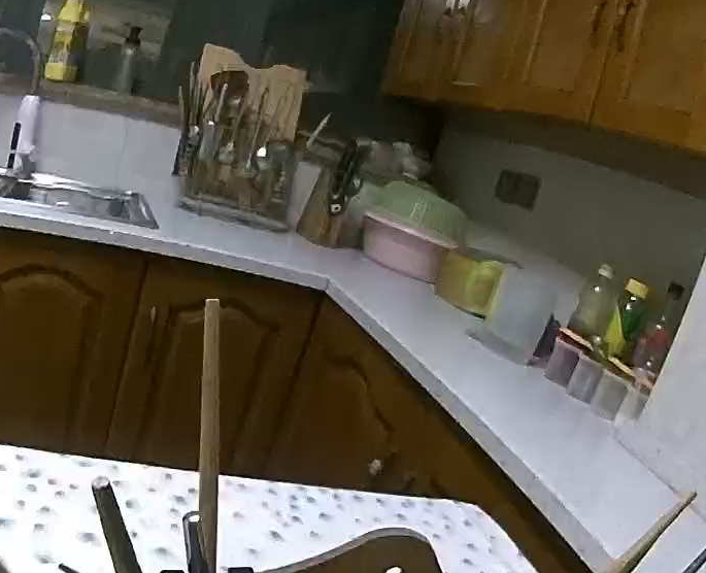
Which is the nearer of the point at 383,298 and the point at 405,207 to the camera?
the point at 383,298

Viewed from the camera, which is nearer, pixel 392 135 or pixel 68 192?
pixel 68 192

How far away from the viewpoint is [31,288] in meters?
1.07

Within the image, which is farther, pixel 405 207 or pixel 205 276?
pixel 405 207

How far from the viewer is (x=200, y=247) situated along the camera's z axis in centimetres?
118.1

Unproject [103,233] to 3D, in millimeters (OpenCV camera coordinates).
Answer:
(-444, -108, 1094)

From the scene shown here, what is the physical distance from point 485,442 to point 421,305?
2.031 feet

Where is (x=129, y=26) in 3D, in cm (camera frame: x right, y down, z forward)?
(-55.5, -73.8, 156.8)

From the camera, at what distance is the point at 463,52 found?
1509mm

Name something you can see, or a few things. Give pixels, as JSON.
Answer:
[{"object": "tall wooden chopstick", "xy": [210, 410]}, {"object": "dark rod", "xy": [121, 554]}]

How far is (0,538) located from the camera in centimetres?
34.2

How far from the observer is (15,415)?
1.12 meters

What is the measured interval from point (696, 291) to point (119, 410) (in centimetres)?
108.6

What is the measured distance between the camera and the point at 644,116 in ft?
3.18

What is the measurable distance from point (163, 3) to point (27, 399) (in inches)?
46.29

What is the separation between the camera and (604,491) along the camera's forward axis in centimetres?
70.2

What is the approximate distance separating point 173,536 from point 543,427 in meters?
0.58

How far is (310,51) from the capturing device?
6.032 ft
